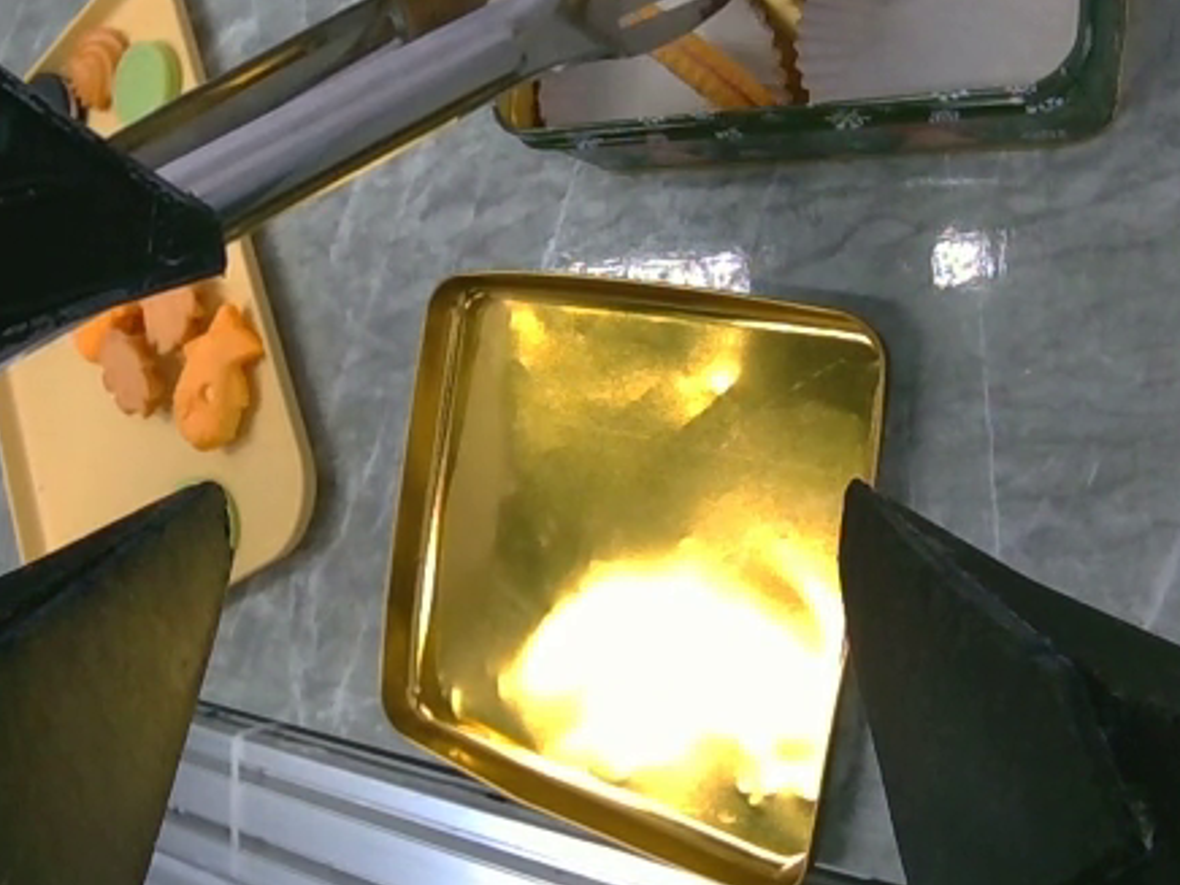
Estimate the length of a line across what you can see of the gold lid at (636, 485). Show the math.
Actual span ≈ 18.0 cm
Endpoints: (585, 826), (666, 288)
Span in pixels = sqrt((666 - 585)^2 + (826 - 288)^2) = 544 px
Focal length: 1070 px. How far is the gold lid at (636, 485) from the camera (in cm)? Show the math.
Depth = focal length * actual span / span in pixels = 1070 * 18.0 / 544 = 35.4 cm
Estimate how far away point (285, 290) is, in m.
0.46
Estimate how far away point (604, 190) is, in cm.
37.0
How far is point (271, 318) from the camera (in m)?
0.46
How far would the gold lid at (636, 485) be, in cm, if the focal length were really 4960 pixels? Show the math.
Depth = focal length * actual span / span in pixels = 4960 * 18.0 / 544 = 164.1 cm
